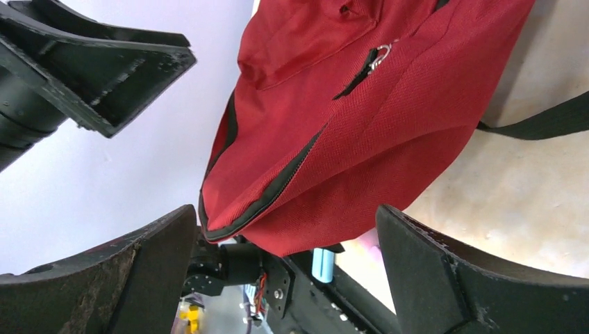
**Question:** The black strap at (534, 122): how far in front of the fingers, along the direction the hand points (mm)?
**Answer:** About 56 mm

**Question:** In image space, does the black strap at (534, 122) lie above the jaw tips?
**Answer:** Yes

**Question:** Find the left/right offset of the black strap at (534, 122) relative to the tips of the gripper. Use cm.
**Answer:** Right by 14.9 cm

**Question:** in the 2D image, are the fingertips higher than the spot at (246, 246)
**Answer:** Yes

